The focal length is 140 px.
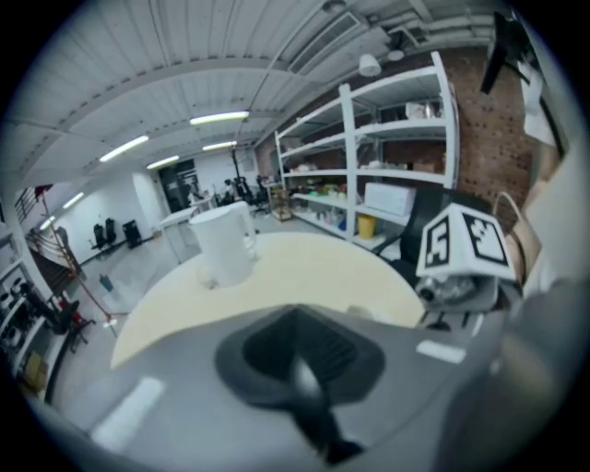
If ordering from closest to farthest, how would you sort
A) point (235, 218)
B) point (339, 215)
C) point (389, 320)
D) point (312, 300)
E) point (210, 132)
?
1. point (389, 320)
2. point (312, 300)
3. point (235, 218)
4. point (339, 215)
5. point (210, 132)

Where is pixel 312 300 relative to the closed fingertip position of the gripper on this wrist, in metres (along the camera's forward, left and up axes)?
(0.241, -0.034, -0.121)

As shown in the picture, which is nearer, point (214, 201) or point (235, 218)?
point (235, 218)

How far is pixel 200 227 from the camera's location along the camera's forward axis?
339 millimetres

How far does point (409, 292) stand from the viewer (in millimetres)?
304

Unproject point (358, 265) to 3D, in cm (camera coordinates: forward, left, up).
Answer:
(44.4, -21.0, -10.2)

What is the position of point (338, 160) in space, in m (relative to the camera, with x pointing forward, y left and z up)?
(2.030, -0.683, 1.215)

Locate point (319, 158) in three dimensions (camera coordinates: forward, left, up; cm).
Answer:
(238.6, -43.2, 146.4)

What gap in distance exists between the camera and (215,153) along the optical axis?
13.286 feet

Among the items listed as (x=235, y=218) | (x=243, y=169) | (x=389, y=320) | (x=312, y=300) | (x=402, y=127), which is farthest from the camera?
(x=243, y=169)

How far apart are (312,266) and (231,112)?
9.979ft

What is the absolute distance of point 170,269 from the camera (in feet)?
5.785

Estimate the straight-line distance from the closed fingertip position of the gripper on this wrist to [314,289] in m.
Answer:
0.299

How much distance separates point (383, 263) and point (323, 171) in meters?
1.651

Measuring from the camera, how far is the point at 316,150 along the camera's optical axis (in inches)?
85.83

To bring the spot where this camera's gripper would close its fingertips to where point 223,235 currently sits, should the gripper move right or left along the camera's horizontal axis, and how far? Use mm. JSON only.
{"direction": "left", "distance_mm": 220}

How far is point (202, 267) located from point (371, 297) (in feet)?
2.075

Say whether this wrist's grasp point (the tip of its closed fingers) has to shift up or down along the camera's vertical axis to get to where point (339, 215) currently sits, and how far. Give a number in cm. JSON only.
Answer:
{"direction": "up", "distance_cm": 34.7}

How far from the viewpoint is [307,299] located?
1.178 ft

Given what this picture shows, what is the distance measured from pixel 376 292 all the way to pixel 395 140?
71.46 inches

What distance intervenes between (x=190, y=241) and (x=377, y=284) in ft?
10.831

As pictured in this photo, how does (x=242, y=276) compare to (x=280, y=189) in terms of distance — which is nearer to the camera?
(x=242, y=276)

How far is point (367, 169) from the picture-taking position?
118.2 cm

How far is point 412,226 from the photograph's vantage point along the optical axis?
70.9cm

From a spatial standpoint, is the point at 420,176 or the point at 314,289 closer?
the point at 314,289

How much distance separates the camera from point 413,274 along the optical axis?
0.659m

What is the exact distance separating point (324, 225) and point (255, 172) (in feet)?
13.747
